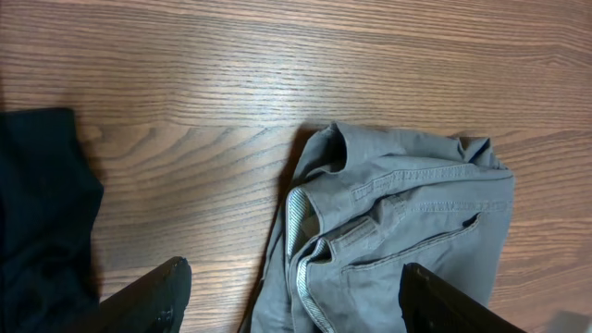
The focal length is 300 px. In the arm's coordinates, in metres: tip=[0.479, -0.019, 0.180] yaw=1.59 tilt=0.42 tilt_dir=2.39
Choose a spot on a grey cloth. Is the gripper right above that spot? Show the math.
Grey cloth: at (398, 202)
Spot straight below the gripper: (234, 173)
Gap right in the image ≈ 0.155 m
Gap up in the image ≈ -0.032 m
Image right, in the arm's axes = (cos(yaw), sin(yaw)) = (cos(1.59), sin(1.59)) = (-0.019, 1.000)
Image up, in the arm's axes = (-sin(yaw), cos(yaw)) = (-1.000, -0.019)
Move = gap right · image right + gap up · image up = 0.155 · (-0.019, 1.000) + (-0.032) · (-1.000, -0.019) = (0.029, 0.156) m
Target = tip + move = (0.479, -0.019) + (0.029, 0.156) = (0.508, 0.137) m
Length of the move = √(0.029² + 0.156²) = 0.159 m
Lined up (within 0.02 m)? 0.159 ≥ 0.02, so no
